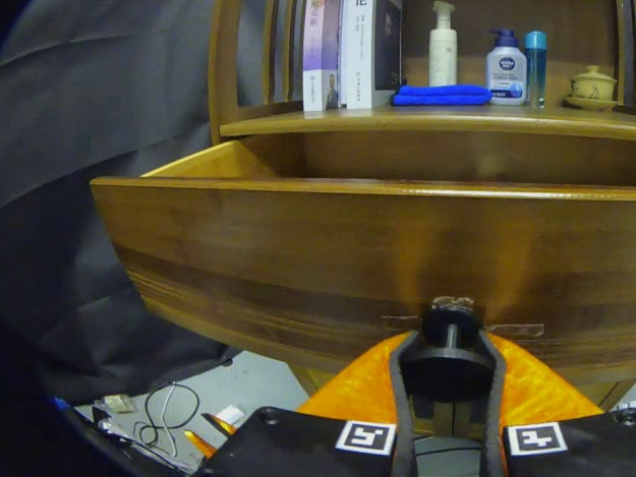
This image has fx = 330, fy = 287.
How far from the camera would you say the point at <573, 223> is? approx. 92 mm
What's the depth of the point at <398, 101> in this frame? approx. 401 mm
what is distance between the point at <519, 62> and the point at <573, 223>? approx. 422 mm
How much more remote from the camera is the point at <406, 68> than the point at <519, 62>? approx. 175 mm
